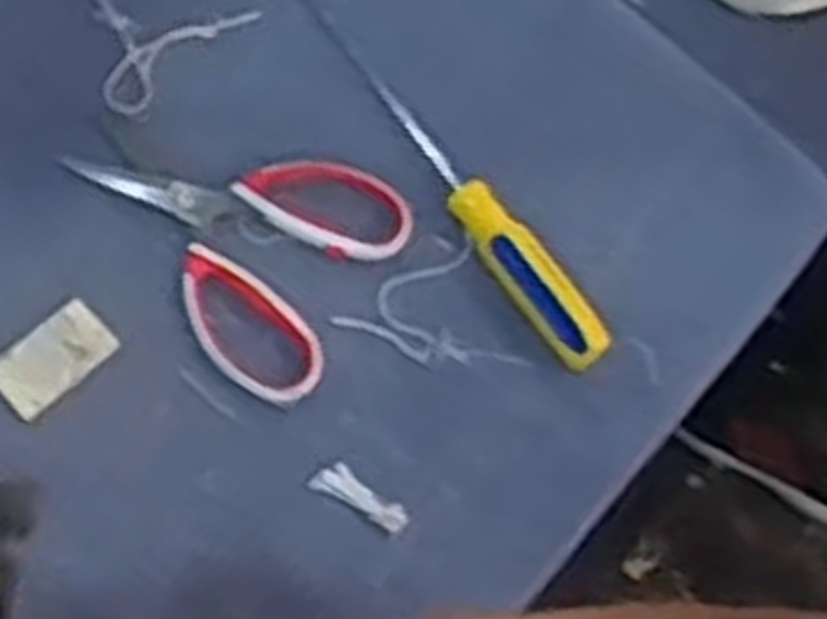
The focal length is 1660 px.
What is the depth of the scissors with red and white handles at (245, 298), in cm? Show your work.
Edge pixels: (79, 180), (386, 180)
Real size ≈ 16.2 cm
Size in the image = 386 − 79 = 307 px
Distance from the camera = focal length × real size ÷ size in the image = 1660 × 16.2 ÷ 307 = 87.6 cm
